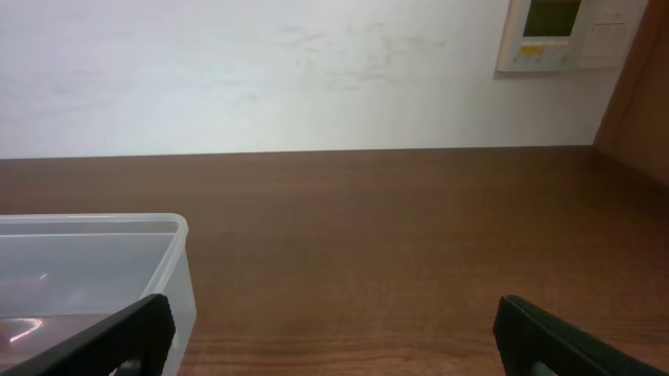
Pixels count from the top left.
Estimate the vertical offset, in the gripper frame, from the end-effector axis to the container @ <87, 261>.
The gripper should go 100 mm down.
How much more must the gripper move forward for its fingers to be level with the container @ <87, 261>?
152 mm along the approach axis.
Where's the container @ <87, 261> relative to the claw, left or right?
Going by the photo, left.
